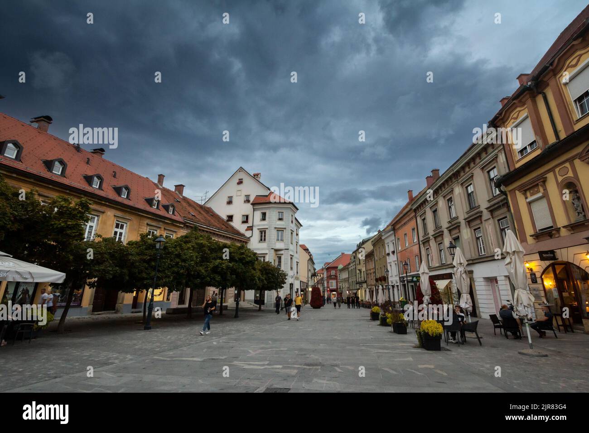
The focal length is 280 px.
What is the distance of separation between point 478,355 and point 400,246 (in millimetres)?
28581

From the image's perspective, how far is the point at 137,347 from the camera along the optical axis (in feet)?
31.9

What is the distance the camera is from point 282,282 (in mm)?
31094

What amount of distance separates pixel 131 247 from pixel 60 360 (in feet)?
27.5

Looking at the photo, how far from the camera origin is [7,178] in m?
16.4

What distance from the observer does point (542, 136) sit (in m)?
13.6

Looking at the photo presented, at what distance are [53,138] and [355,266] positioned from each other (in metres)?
55.3

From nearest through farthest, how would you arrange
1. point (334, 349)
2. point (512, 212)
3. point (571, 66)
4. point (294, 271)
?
1. point (334, 349)
2. point (571, 66)
3. point (512, 212)
4. point (294, 271)

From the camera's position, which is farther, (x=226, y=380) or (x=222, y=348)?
(x=222, y=348)

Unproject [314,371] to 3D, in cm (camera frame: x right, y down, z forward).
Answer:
(45, 356, 633)

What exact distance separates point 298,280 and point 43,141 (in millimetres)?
34755

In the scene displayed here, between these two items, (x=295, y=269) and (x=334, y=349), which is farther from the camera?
(x=295, y=269)

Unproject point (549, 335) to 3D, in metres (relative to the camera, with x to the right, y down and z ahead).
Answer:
(10.84, 5.05, 11.73)

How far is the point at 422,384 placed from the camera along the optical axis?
5281mm

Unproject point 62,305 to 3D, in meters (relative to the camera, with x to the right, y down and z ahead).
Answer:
(-16.27, 6.25, 19.39)

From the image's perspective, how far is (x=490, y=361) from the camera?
24.3 feet

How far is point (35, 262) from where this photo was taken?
11.5m

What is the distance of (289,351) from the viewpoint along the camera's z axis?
8.88m

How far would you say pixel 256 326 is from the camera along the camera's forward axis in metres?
16.9

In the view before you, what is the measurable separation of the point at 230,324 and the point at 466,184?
1939 cm

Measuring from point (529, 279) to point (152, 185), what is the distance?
110ft
